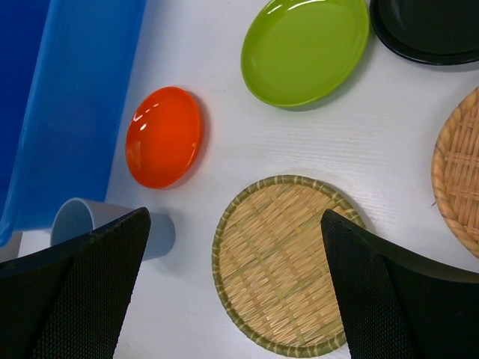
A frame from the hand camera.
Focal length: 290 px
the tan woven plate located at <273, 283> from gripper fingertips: 19.0 centimetres
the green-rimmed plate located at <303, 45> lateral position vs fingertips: 7.0 centimetres to the right
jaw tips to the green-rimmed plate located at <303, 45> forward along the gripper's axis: 25.2 centimetres
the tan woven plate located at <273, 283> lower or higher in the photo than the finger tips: lower
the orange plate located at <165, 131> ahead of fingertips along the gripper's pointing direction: 25.0 centimetres
